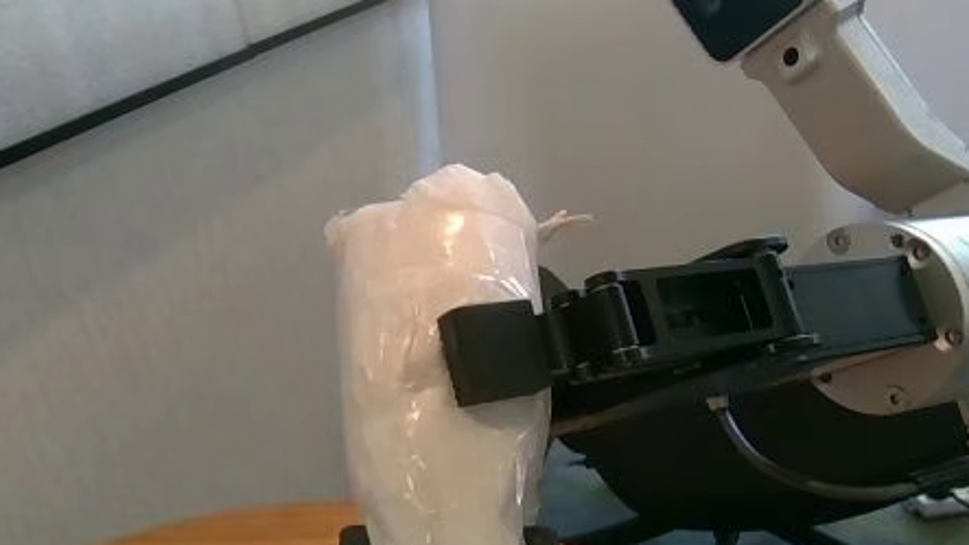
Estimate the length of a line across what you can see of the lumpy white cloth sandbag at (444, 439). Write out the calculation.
True span ≈ 3.6 cm
Edges: (347, 447), (546, 432)
Apparent span = sqrt((546 - 347)^2 + (447 - 432)^2) = 200 px
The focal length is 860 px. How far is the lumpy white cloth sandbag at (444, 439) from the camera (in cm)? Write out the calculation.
Distance = focal length * true span / apparent span = 860 * 3.6 / 200 = 15.5 cm
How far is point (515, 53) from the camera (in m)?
1.188
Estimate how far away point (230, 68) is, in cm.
82.0
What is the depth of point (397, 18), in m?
1.130
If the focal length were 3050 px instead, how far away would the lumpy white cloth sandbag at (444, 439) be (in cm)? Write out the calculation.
Distance = focal length * true span / apparent span = 3050 * 3.6 / 200 = 54.9 cm
